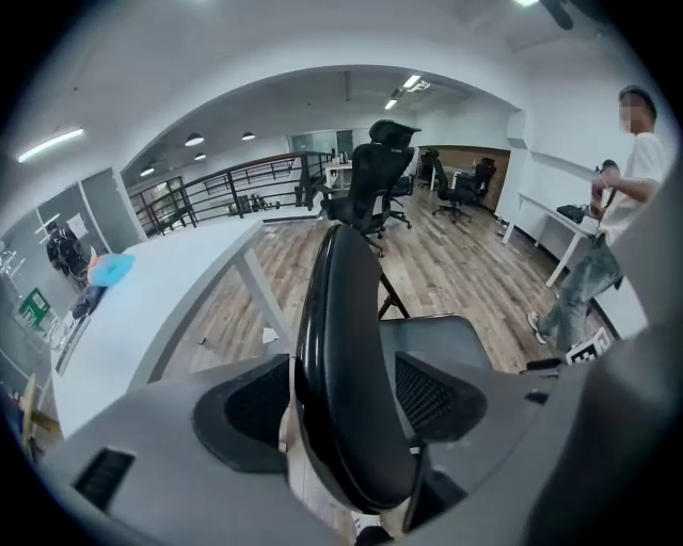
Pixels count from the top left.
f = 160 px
How far is the spot at (464,234) from where the picture was taken? Tell me briefly.
Answer:
The spot at (464,234) is at a depth of 2.01 m.
In three-dimensional space, how far apart are the spot at (210,266) and the spot at (477,182)? Answer in a sentence.
Answer:
Measured point to point, the spot at (210,266) and the spot at (477,182) are 4.42 m apart.
In terms of depth, which comes first from the camera: the spot at (477,182) or the spot at (210,266)? Answer in a sentence.
Answer:
Looking at the spot at (477,182) and the spot at (210,266), the camera sits closer to the spot at (210,266).
The spot at (264,213) is how far from the camera? Answer in a sentence.
Answer:
Judging by eye, the spot at (264,213) is 2.77 m from the camera.
From this vantage point, how far off is the spot at (304,257)? Tell me briefly.
Answer:
The camera depth at the spot at (304,257) is 1.66 m.
The spot at (229,236) is it farther from camera than the spot at (346,209)? Yes or no?
Answer:
no
How long would a straight line from the spot at (229,236) to the spot at (264,213) be? Answer in a sentence.
Answer:
Going straight from the spot at (229,236) to the spot at (264,213) covers 2.96 m.
Distance from the spot at (346,209) to the spot at (304,257)? Answer in a sentence.
Answer:
The distance from the spot at (304,257) to the spot at (346,209) is 0.70 m.
